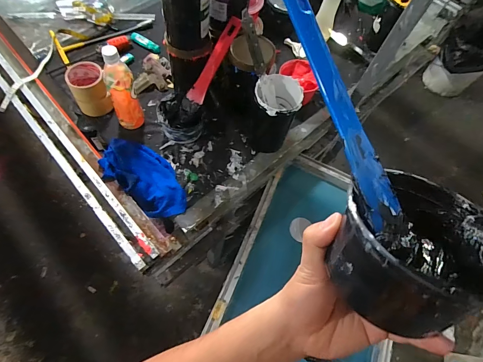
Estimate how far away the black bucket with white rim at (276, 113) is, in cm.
70.7
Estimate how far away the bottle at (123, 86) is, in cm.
69.4
